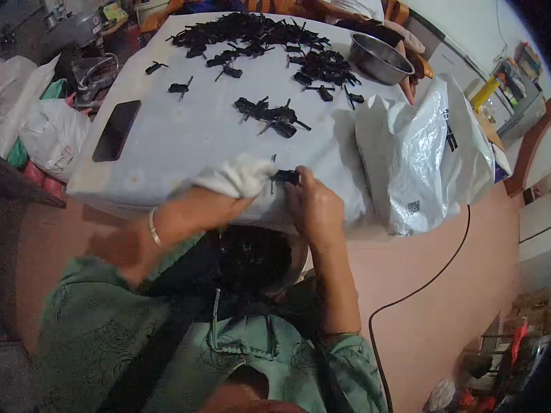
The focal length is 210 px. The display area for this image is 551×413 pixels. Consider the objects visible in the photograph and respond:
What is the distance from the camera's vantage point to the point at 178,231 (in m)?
0.231

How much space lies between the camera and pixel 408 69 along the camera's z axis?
0.584 metres

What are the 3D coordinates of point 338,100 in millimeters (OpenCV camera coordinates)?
(161, -260, 461)

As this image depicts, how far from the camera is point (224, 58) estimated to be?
1.486ft

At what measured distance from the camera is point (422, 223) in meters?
0.346

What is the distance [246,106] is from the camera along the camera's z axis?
1.311 ft

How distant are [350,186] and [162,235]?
322mm

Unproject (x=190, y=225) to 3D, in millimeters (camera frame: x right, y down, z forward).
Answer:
(-100, 22, 236)

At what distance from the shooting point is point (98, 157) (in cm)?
31.0

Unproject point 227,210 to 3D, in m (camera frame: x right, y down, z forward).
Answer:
(-0.058, 0.005, 0.252)

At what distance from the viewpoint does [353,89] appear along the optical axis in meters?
0.481

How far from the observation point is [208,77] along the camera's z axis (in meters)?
0.425

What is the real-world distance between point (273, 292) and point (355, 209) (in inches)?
11.15

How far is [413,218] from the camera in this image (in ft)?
1.111
